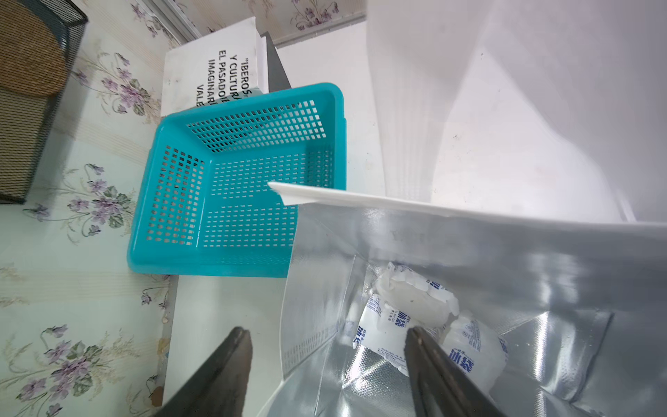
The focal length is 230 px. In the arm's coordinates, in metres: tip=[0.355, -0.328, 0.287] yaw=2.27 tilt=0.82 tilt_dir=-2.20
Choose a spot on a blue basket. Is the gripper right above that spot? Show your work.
Blue basket: at (214, 225)
Where the gripper would land: (375, 302)
Gap right in the picture ≈ -0.307 m
Gap up in the picture ≈ 0.133 m
Picture right, in the arm's axes = (cos(yaw), sin(yaw)) = (cos(2.27), sin(2.27)) = (-0.644, 0.765)
Picture up, in the arm's axes = (-sin(yaw), cos(yaw)) = (-0.765, -0.644)
Move = gap right * picture right + gap up * picture up = -0.307 * (-0.644, 0.765) + 0.133 * (-0.765, -0.644) = (0.096, -0.321) m
Target = tip + move = (0.355, -0.328) + (0.096, -0.321) = (0.451, -0.649) m
Length of the move = sqrt(0.096^2 + (-0.321)^2) = 0.335 m
Lined up (within 0.02 m)? 0.335 >= 0.02, so no
